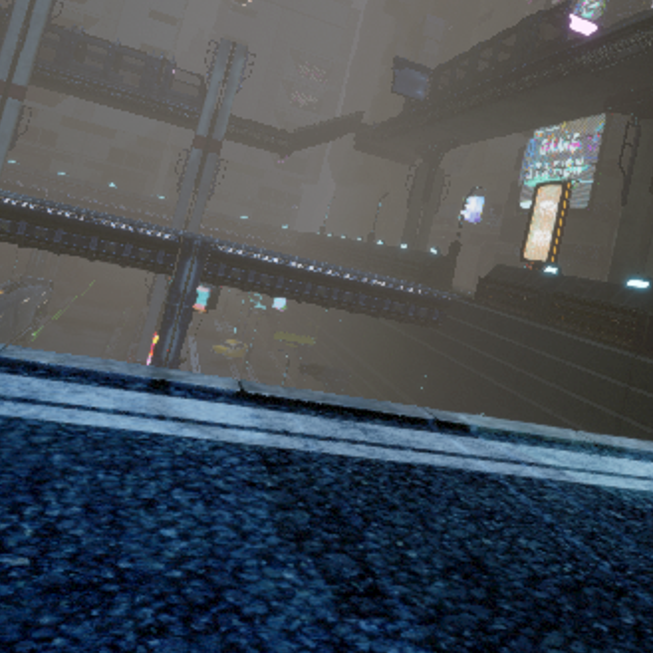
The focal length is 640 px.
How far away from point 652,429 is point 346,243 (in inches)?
1626

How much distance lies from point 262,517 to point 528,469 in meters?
1.80

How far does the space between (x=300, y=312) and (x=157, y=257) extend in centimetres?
3734

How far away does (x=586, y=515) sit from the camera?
3.01 meters

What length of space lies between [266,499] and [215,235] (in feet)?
256

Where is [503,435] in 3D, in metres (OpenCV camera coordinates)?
(1.19, 0.70, 4.29)

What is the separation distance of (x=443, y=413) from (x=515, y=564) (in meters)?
2.04

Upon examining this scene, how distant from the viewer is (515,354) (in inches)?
1006

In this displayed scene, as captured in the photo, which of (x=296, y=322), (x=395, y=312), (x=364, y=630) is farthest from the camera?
(x=296, y=322)

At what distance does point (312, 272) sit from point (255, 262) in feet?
8.78

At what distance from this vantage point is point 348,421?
3886mm

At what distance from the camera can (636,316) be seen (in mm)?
19868

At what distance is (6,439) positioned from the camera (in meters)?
2.58

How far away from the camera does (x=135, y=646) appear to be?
5.25ft

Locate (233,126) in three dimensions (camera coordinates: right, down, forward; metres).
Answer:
(-7.58, -16.72, 51.86)

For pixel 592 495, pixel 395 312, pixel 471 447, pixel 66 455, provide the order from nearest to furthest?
pixel 66 455, pixel 592 495, pixel 471 447, pixel 395 312

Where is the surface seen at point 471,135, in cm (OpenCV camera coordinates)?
(1047, -1380, 4336)

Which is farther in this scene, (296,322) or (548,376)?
(296,322)

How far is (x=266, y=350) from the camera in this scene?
75059mm

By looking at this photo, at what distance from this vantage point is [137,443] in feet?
9.16

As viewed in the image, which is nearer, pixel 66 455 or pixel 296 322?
pixel 66 455

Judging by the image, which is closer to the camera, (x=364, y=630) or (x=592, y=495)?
(x=364, y=630)

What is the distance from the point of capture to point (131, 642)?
1612 millimetres
